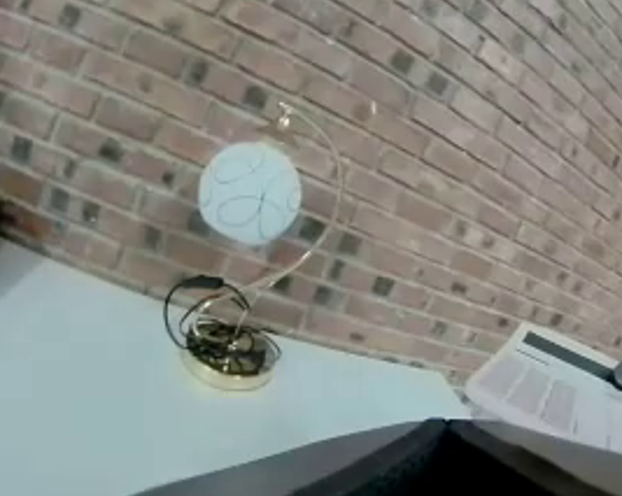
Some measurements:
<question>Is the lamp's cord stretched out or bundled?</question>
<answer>Bundled around the base</answer>
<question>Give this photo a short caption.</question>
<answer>Globe lamp by a brick wall</answer>
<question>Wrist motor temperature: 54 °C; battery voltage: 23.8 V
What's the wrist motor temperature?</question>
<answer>The wrist motor temperature is 54 °C.</answer>
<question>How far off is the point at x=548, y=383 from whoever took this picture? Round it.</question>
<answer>The point at x=548, y=383 sits about 20cm away.</answer>
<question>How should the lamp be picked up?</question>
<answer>Hold it gently by its metal base or stem, and avoid squeezing or knocking the round shade.</answer>
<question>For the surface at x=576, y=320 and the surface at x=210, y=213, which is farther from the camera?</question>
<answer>My answer is the surface at x=576, y=320.</answer>
